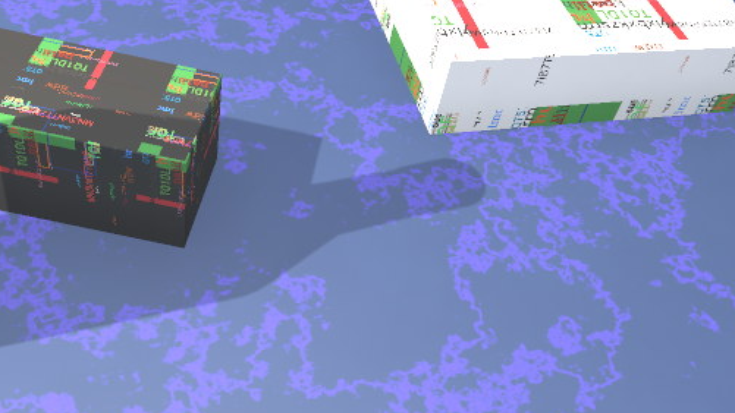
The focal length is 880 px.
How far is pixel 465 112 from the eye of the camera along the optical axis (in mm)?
554

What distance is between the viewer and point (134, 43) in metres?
0.576

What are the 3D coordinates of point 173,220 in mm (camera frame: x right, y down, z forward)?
(-100, 7, 454)

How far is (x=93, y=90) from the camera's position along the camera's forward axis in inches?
17.51

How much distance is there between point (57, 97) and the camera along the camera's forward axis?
1.434 ft

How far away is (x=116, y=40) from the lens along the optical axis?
57.5 centimetres

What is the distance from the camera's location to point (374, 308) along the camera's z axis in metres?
0.465

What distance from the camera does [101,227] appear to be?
46.6 centimetres

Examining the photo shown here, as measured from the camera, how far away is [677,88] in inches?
23.34

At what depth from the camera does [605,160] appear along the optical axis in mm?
573
